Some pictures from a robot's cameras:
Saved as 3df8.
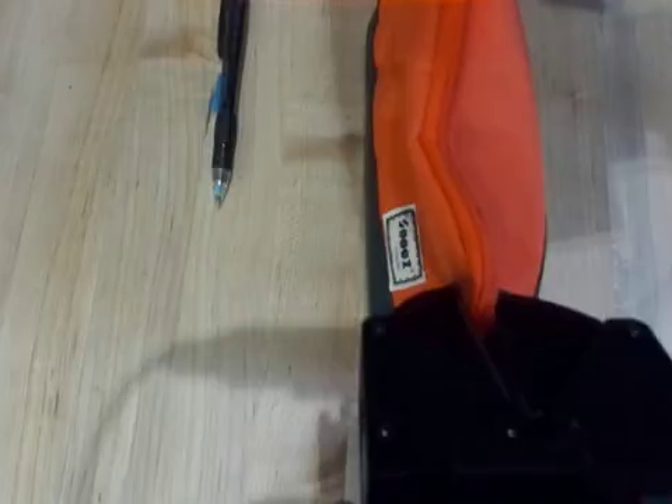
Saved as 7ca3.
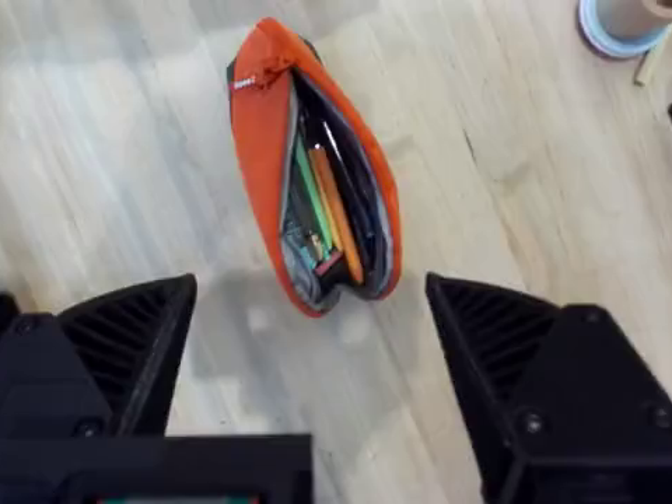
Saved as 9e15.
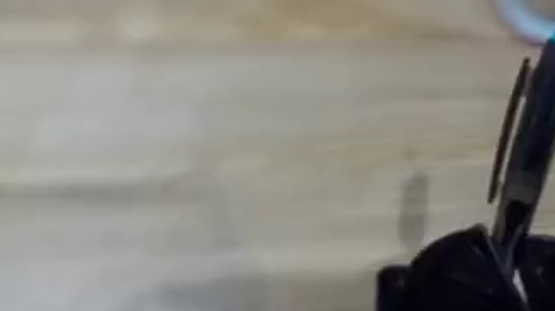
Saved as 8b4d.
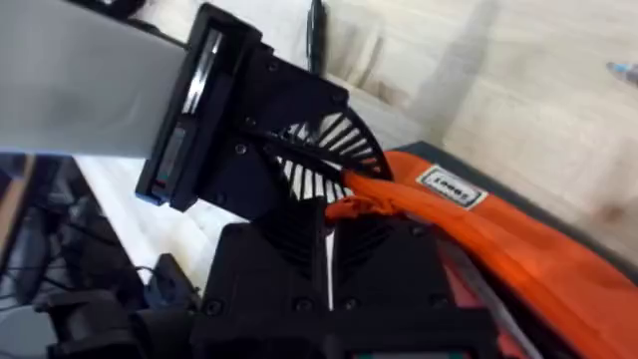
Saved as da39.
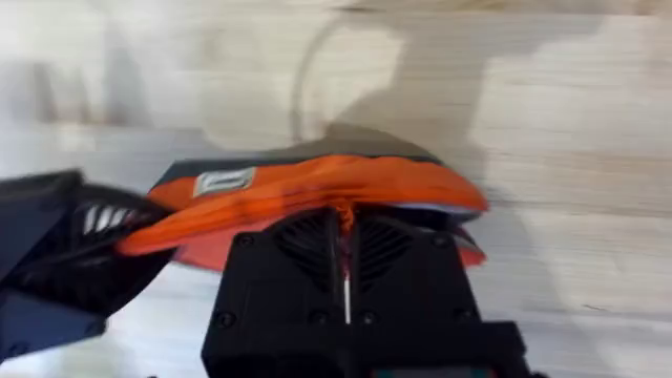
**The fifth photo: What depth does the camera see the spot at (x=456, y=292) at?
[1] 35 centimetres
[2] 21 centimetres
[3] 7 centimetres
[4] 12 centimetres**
4

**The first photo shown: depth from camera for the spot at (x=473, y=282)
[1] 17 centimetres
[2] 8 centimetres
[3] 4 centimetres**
1

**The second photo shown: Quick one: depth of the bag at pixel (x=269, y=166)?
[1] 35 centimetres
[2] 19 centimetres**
1

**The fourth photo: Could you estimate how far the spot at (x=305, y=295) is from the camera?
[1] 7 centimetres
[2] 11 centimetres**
2

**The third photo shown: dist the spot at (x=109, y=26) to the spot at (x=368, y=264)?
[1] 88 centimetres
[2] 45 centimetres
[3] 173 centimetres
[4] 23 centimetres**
4

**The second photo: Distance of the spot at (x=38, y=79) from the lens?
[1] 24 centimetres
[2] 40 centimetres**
2

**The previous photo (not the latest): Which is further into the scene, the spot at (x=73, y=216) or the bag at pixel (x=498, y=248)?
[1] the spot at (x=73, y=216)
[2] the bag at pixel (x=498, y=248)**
1

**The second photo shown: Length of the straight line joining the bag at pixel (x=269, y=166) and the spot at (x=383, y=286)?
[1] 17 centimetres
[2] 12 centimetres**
2

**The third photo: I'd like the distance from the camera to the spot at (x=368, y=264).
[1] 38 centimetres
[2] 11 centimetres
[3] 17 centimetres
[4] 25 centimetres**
1

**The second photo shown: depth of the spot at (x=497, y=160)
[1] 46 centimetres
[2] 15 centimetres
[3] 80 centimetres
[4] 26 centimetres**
1

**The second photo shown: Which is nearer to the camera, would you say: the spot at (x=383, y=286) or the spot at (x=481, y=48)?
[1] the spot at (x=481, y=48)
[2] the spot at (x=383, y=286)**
2

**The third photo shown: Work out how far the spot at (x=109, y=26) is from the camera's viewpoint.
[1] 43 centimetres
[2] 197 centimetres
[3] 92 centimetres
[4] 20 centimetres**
1

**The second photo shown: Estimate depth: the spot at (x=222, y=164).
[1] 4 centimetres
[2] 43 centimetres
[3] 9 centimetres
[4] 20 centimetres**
2

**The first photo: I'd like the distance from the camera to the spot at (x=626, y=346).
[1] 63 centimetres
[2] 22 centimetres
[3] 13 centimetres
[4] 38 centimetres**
3

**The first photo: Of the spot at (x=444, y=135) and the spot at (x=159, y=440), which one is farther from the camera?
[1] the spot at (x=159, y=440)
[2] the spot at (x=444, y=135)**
1

